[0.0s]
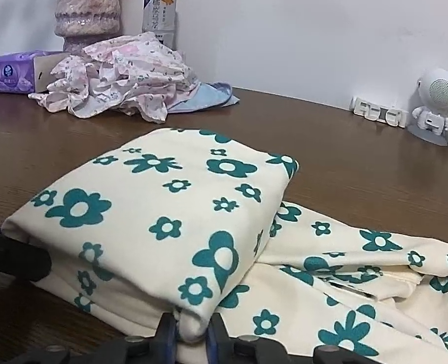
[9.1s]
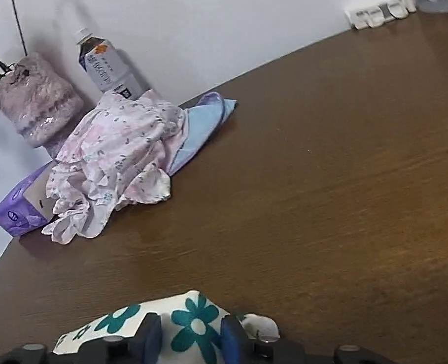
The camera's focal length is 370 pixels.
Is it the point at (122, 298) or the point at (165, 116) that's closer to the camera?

The point at (122, 298).

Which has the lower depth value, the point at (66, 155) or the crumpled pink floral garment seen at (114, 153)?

The crumpled pink floral garment seen at (114, 153).

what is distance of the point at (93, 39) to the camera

561 millimetres.

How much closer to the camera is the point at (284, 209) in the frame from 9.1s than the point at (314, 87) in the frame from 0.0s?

416 millimetres.

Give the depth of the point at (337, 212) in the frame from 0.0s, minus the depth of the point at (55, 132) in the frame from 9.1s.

-308 millimetres.

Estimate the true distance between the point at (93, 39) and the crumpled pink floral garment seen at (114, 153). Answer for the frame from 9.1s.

267 millimetres.

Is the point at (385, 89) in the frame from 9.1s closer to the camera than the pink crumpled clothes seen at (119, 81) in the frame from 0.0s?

Yes.

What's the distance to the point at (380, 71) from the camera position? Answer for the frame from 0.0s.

639 millimetres.

